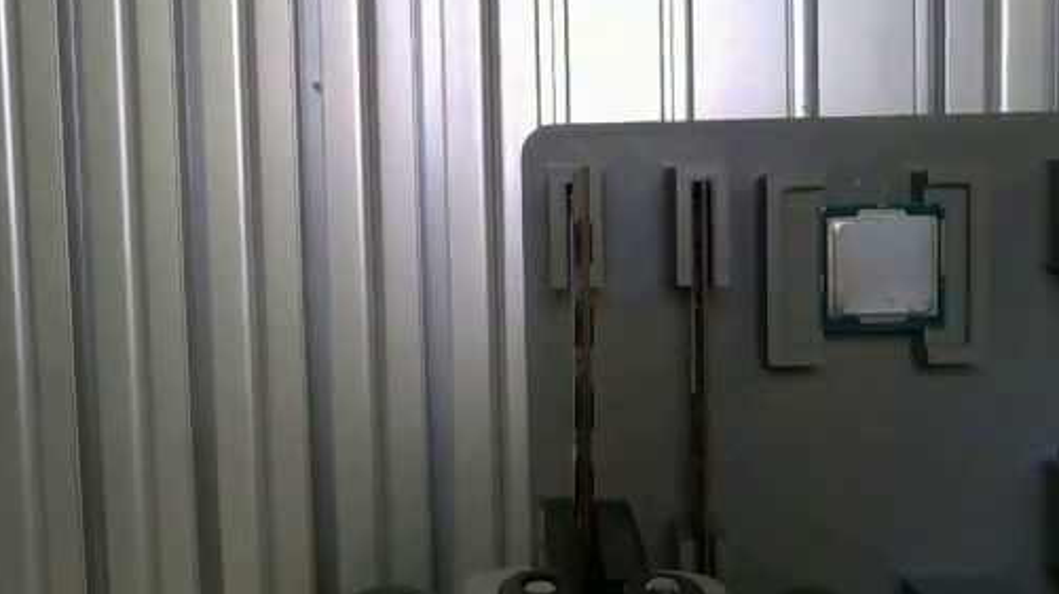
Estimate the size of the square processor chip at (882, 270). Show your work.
Actual span ≈ 3.7 cm
Opposite edges: (882, 206), (882, 330)
Span in pixels = 330 - 206 = 124 px
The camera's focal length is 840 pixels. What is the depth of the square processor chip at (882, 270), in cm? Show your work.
Depth = focal length * actual span / span in pixels = 840 * 3.7 / 124 = 25.1 cm
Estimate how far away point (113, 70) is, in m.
0.271
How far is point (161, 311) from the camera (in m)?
0.274
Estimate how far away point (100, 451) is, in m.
0.278
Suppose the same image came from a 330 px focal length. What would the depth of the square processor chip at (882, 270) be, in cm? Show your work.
Depth = focal length * actual span / span in pixels = 330 * 3.7 / 124 = 9.8 cm
